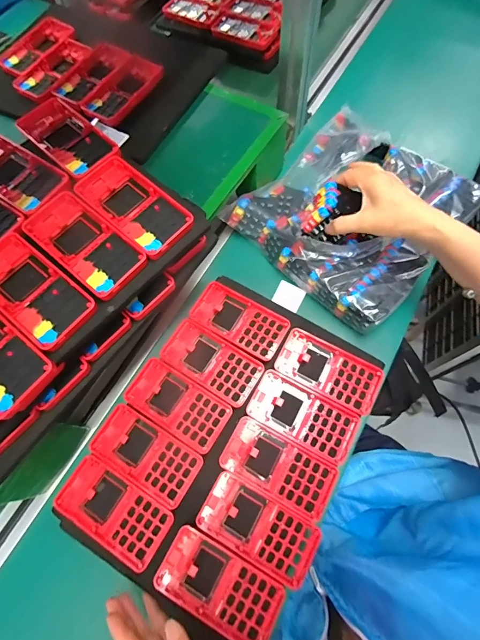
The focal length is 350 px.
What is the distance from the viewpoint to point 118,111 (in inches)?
19.47

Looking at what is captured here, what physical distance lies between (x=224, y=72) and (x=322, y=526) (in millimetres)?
836

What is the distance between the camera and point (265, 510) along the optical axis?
1.232 feet

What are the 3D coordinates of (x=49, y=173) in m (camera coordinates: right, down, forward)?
(-0.212, -0.163, 0.385)

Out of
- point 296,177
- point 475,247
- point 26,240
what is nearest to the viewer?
point 26,240

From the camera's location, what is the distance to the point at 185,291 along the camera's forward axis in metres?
0.520

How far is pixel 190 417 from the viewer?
0.408m

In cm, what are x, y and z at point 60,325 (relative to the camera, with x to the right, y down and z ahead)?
(-16.5, 0.5, 31.8)

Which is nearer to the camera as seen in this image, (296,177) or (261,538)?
(261,538)

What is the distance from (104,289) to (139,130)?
298 millimetres

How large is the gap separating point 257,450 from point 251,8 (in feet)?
2.786

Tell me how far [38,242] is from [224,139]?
293 millimetres

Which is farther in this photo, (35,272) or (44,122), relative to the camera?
(44,122)

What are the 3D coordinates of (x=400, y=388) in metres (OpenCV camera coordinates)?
(0.310, 0.133, 0.667)

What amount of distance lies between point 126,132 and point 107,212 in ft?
0.645

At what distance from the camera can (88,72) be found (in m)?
0.530

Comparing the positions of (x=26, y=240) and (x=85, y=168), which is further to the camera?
(x=85, y=168)

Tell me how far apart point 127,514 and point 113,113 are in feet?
1.707

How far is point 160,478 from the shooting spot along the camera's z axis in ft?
1.266

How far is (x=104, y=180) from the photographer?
1.231 ft

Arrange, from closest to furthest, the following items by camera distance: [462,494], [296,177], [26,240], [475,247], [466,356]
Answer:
[26,240] → [475,247] → [462,494] → [296,177] → [466,356]

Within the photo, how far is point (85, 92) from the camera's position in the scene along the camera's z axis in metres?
0.512

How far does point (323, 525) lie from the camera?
0.417 metres
